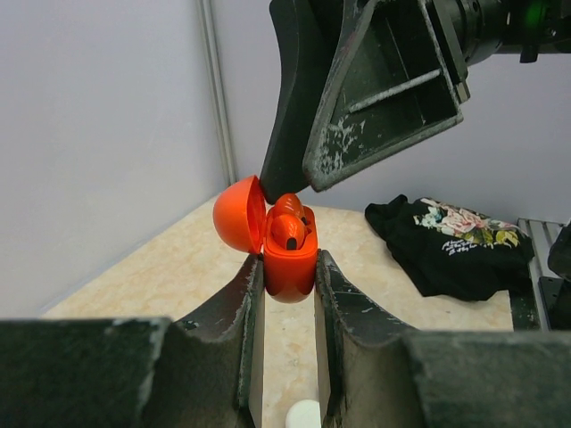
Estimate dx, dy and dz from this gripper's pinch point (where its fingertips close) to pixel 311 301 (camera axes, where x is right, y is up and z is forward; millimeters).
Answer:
(34, -122, 416)

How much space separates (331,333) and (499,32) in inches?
9.15

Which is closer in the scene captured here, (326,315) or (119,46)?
(326,315)

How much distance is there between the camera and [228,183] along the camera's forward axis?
101.7 cm

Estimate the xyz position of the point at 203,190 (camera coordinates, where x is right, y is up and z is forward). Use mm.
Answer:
(-232, 65, 939)

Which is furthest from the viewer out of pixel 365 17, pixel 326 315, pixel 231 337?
pixel 365 17

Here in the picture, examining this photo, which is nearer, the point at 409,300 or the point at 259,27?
the point at 409,300

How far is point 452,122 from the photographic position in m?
0.151

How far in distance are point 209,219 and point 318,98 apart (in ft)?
2.324

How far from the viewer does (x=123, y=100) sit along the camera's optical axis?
2.218 feet

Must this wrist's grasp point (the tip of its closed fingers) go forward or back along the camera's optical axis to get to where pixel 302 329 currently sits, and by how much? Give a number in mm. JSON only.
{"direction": "forward", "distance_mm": 366}

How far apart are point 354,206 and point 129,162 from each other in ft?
1.746

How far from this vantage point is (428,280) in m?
0.567

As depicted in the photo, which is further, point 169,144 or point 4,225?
point 169,144

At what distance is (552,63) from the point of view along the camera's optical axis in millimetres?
608

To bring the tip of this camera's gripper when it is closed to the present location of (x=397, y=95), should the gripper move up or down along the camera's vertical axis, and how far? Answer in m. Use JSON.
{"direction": "up", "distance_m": 0.071}

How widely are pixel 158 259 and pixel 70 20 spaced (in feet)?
1.454

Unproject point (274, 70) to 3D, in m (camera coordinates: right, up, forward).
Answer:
(-0.038, 0.343, 0.830)

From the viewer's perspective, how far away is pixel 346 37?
14.0 cm

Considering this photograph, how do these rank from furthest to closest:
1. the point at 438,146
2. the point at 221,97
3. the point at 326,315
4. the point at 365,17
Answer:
the point at 221,97 → the point at 438,146 → the point at 365,17 → the point at 326,315

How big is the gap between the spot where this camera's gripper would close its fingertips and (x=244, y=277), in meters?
0.042

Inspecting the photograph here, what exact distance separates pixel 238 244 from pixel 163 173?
2.418ft

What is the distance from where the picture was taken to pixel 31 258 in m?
0.568

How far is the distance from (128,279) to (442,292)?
55.6cm

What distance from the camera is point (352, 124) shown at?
0.136 metres

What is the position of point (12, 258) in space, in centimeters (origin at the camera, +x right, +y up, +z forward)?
(-43.7, -6.9, 54.2)

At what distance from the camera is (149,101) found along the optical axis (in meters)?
0.732
